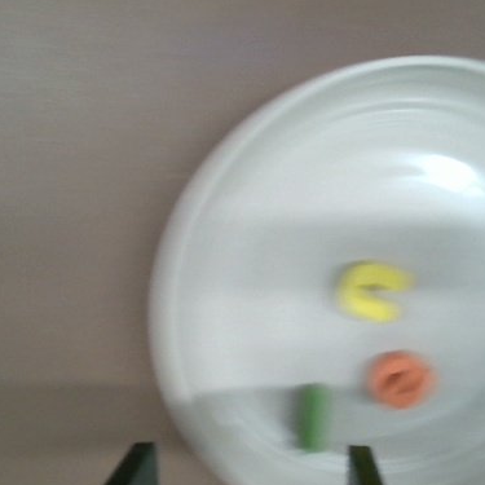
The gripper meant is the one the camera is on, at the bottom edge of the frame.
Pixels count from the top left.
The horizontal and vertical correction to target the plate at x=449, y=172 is 78mm right and 102mm up.
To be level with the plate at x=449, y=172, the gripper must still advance 53mm.
